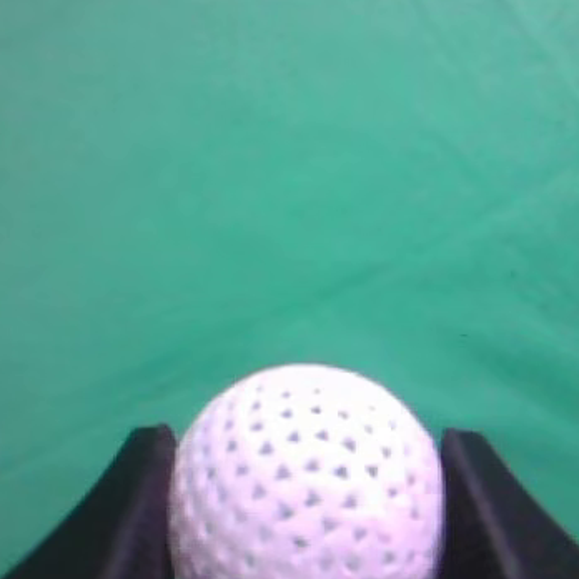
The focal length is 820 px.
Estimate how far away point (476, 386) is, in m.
0.31
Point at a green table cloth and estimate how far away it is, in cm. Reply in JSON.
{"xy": [103, 162], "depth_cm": 33.3}
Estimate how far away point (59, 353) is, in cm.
32.6
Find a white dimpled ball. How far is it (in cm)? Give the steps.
Location: (306, 491)
Edges: (170, 513), (441, 513)
Size in the image = 441 − 170 = 271 px
Real size ≈ 3.4 cm
Distance = focal length × real size / size in the image = 820 × 3.4 / 271 = 10.3 cm
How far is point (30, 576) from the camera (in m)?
0.08
